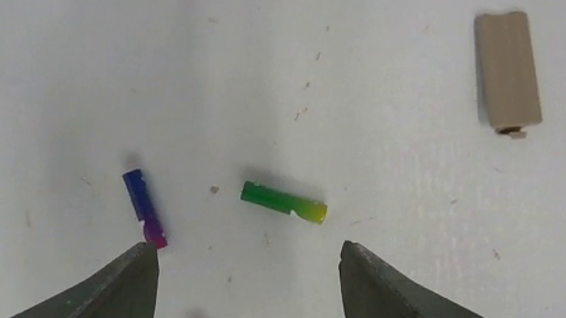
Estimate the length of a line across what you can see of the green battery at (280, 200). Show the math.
Physical size ≈ 4.3 cm
Opposite edges: (242, 189), (325, 215)
Size in pixels = √((325 − 242)² + (215 − 189)²) = 87 px
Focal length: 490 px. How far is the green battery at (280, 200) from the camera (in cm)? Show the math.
Distance from the camera = focal length × physical size ÷ size in pixels = 490 × 4.3 ÷ 87 = 24.2 cm
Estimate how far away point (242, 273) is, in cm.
25.6
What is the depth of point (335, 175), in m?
0.25
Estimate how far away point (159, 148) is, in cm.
25.8
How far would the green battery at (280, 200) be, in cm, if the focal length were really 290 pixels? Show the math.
Distance from the camera = focal length × physical size ÷ size in pixels = 290 × 4.3 ÷ 87 = 14.3 cm
